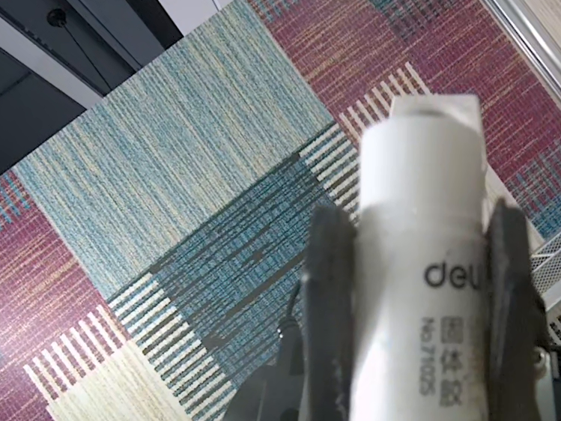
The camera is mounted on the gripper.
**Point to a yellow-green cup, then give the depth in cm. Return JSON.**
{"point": null, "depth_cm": null}

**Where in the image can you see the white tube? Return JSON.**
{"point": [416, 395]}

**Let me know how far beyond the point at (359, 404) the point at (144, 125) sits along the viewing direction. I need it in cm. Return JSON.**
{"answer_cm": 72.5}

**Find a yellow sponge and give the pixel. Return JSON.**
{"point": null}

